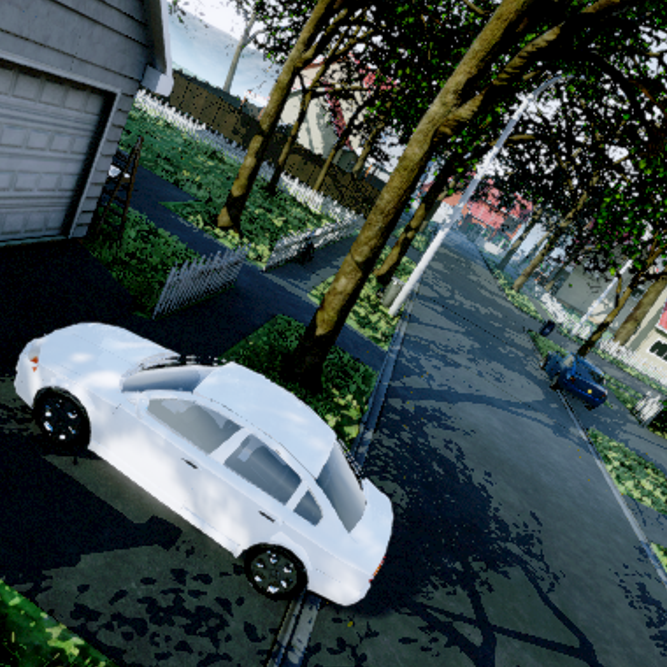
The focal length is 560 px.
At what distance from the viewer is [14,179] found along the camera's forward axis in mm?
7569

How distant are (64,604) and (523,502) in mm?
9382

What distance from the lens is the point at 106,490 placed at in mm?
5592

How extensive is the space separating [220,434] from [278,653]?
241cm

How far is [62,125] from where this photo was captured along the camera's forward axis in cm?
794

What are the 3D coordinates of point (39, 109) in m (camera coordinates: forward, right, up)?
(7.36, -3.93, 2.95)

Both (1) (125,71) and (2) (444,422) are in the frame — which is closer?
(1) (125,71)

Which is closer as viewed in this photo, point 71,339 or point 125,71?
point 71,339

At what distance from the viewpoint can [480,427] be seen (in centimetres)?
1414

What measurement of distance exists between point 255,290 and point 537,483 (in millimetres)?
7951

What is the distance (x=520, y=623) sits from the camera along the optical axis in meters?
7.67

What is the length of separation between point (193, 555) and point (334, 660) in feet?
5.77

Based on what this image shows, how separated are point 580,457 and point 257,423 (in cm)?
1352

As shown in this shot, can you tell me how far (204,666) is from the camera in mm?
4559

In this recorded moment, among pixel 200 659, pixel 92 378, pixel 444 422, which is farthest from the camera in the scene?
pixel 444 422

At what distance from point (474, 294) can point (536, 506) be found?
25.9 metres

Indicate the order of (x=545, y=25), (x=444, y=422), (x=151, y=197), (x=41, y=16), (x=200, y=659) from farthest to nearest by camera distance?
(x=151, y=197) > (x=444, y=422) > (x=545, y=25) > (x=41, y=16) > (x=200, y=659)

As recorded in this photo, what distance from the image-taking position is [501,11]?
8383mm

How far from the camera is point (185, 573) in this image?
5271mm

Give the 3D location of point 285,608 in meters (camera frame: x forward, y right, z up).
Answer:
(5.67, -0.52, -2.90)

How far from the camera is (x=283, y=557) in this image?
5.47 m

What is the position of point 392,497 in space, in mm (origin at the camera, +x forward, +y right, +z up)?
(8863, 898, -2631)

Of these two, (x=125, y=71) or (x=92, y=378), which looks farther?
(x=125, y=71)
